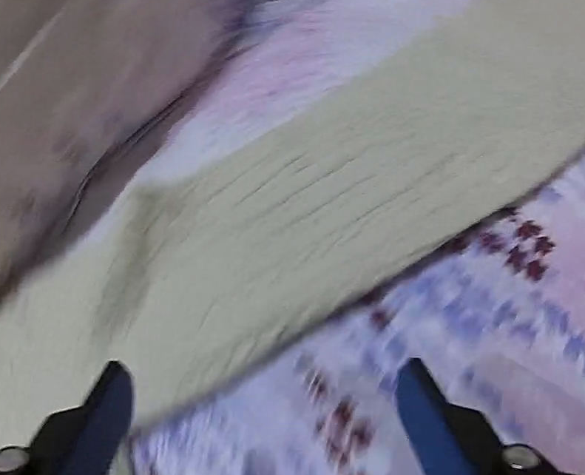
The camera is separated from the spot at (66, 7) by 24.8 cm.
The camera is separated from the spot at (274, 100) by 28.1 cm.
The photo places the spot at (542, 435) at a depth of 11.6 cm.
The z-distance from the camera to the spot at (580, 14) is 17.7 cm.
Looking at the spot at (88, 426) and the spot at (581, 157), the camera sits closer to the spot at (88, 426).
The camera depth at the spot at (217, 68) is 35.2 cm.
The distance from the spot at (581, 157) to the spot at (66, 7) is 30.5 cm.
